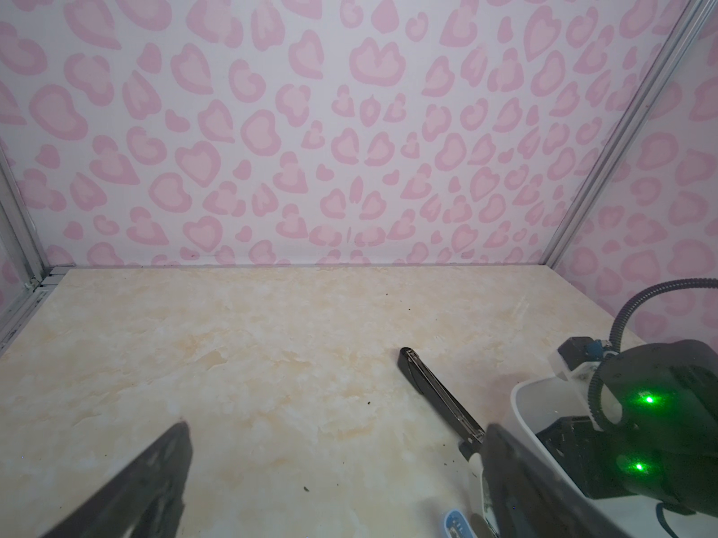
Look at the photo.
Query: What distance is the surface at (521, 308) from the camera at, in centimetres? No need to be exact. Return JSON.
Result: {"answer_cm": 68}
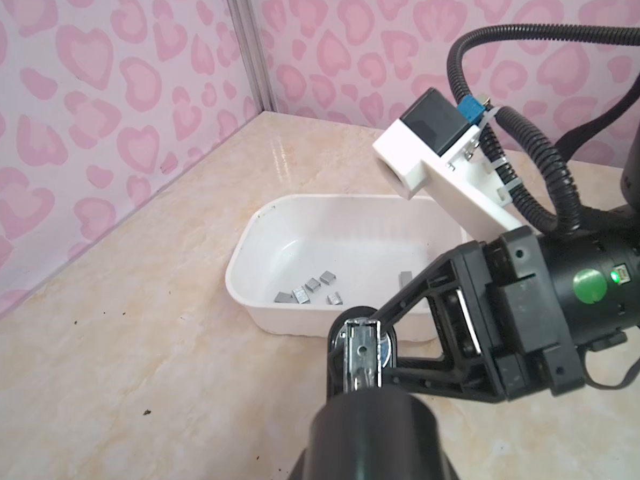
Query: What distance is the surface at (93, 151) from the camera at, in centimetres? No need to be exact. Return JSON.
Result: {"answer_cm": 58}
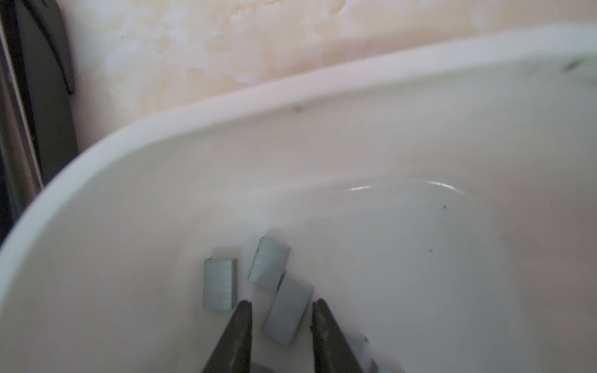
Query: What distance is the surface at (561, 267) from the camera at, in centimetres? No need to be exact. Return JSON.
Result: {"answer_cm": 10}
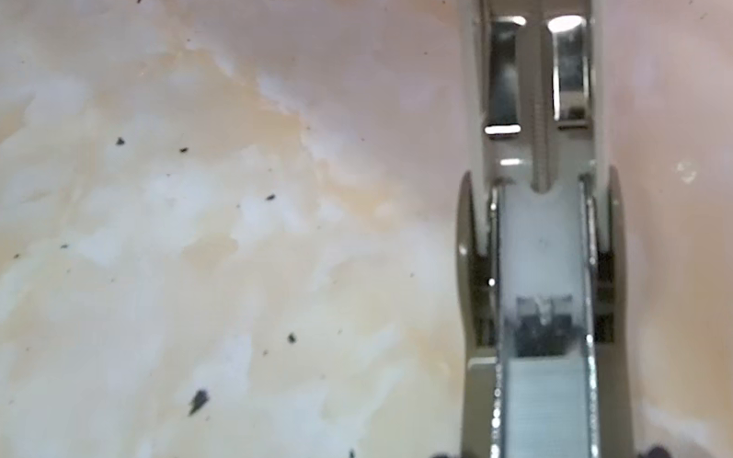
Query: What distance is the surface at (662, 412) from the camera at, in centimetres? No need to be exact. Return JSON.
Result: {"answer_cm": 10}
